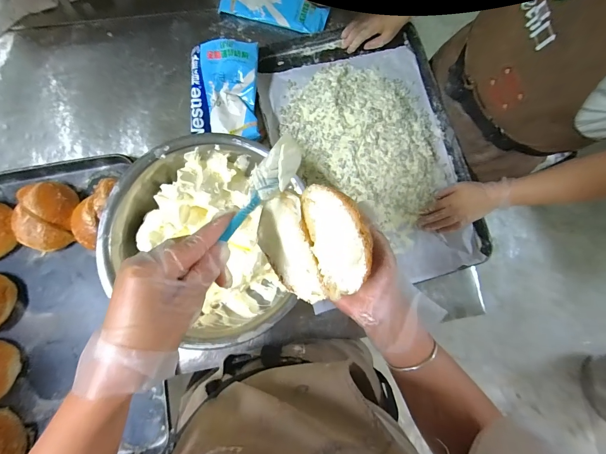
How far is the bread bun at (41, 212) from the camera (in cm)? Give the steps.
Endpoints: (45, 181), (45, 252)
Physical size ~ 14.3 cm
Size in the image = 252 - 181 = 71 px
Focal length ~ 290 px
Distance from the camera = focal length * physical size / size in the image = 290 * 14.3 / 71 = 58.4 cm
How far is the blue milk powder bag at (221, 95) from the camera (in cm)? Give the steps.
Endpoints: (226, 38), (227, 133)
Physical size ~ 20.2 cm
Size in the image = sqrt((227 - 226)**2 + (133 - 38)**2) = 95 px
Distance from the camera = focal length * physical size / size in the image = 290 * 20.2 / 95 = 61.7 cm
